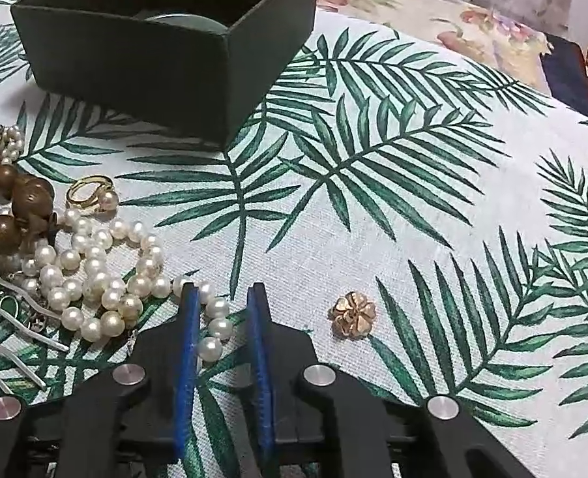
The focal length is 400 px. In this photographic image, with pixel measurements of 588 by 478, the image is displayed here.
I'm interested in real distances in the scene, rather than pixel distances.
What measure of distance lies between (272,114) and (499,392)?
0.521 ft

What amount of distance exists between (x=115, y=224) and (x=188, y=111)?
0.191 ft

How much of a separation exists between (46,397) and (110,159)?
0.349 ft

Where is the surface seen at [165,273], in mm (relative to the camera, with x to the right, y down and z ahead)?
(-45, 13, 136)

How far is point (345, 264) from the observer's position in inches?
5.80

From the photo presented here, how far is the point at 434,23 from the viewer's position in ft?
3.113

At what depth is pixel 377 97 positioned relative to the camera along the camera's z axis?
0.207m

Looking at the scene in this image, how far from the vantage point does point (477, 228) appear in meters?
0.165

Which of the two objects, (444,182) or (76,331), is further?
(444,182)

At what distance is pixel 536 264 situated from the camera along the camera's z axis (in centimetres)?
15.8

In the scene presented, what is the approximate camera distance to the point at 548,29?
151.9 cm

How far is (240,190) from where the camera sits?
6.35 inches

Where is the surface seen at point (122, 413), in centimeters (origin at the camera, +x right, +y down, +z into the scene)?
(-3.1, 3.5, 6.8)

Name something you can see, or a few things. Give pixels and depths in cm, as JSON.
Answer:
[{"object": "pearl", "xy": [92, 195], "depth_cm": 14.6}, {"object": "small gold flower-shaped brooch", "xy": [353, 314], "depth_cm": 13.4}]

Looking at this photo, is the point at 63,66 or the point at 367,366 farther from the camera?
the point at 63,66

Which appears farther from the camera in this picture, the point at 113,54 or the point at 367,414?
the point at 113,54

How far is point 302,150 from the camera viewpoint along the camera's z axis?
17.8 cm

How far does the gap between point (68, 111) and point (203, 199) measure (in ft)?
0.319
